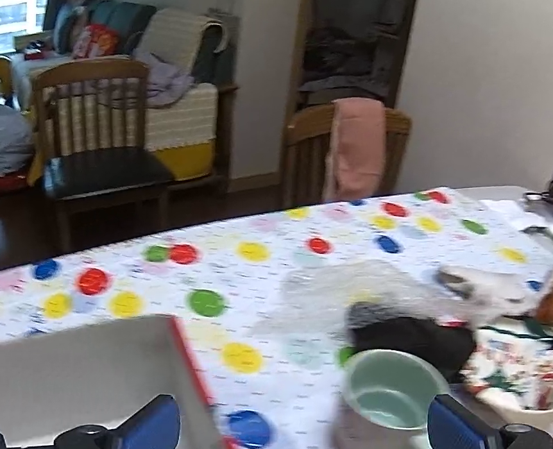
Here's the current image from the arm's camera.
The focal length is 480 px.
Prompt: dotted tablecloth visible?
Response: yes

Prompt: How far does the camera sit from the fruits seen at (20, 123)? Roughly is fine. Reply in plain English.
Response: This photo doesn't show any fruits.

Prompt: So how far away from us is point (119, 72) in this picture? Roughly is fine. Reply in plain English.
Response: 169cm or so.

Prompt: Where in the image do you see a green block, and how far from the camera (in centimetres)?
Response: I don't see any green block in this image.

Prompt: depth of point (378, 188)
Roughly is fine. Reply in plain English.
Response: Point (378, 188) sits about 141cm away.

